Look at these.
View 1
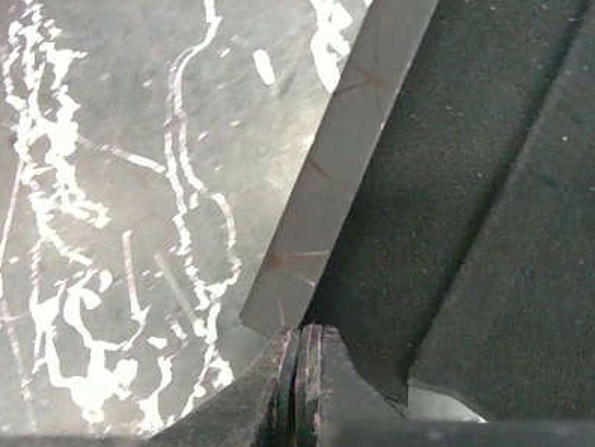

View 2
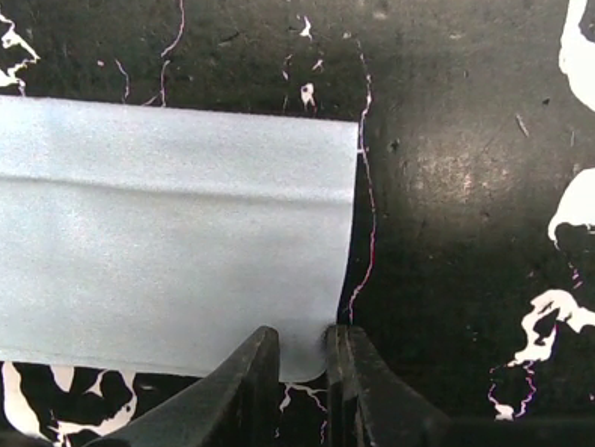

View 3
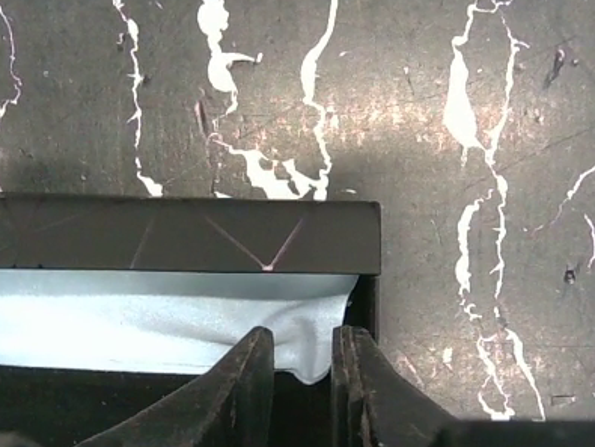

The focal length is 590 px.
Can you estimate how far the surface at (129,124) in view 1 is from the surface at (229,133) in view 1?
3.3 cm
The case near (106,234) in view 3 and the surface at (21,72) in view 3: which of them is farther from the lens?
the surface at (21,72) in view 3
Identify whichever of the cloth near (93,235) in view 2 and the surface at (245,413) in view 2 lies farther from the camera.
the cloth near (93,235) in view 2
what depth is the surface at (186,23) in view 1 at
19.1 cm
